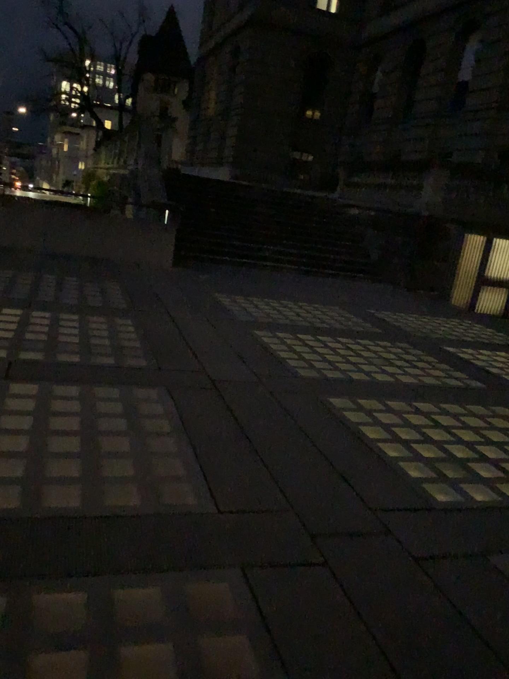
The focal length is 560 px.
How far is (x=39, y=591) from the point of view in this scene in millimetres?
1979

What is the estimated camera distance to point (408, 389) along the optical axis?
4.97m

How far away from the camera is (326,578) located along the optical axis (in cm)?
231

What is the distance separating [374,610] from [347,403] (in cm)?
230

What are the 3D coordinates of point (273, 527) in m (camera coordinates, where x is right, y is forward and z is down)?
(0.09, 2.60, 0.91)

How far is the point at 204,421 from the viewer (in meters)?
3.64

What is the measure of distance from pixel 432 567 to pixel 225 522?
95 cm

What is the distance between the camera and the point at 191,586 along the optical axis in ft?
6.97

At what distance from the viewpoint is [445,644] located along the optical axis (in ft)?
6.79

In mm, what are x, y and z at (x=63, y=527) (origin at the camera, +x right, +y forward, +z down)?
(-793, 2342, 817)

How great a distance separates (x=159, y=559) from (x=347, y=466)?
1452 mm

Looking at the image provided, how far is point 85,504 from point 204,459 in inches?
30.2

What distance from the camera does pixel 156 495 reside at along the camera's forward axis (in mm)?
2707

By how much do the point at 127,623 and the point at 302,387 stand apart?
287cm

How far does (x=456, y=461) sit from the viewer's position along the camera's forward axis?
12.1 ft

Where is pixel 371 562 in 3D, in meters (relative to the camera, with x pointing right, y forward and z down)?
(0.52, 2.47, 1.01)

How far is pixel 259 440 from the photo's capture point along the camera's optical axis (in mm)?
3508
